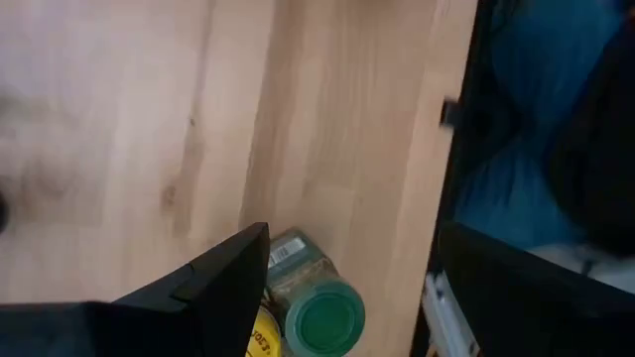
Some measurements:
<question>fingertips—the green-lidded jar distance? No need to be exact. Say it as you would aloud.</question>
<answer>Sixty-eight millimetres.</answer>
